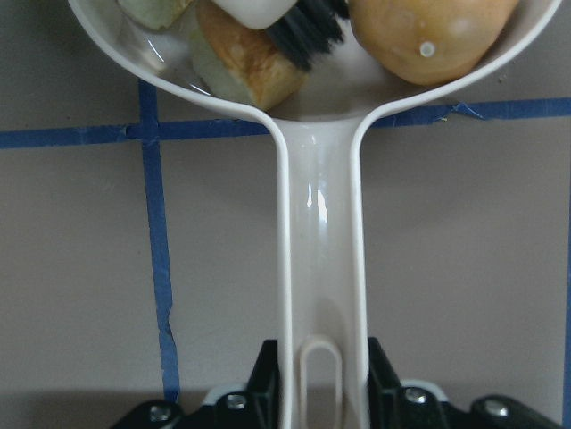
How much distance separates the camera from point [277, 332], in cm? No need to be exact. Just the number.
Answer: 25
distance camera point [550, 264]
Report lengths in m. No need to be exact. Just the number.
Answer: 0.23
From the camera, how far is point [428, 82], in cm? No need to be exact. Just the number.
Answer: 18
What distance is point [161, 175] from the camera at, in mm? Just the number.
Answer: 238
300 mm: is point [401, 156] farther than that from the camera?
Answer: Nope
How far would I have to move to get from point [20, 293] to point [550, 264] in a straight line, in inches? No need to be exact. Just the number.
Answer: 12
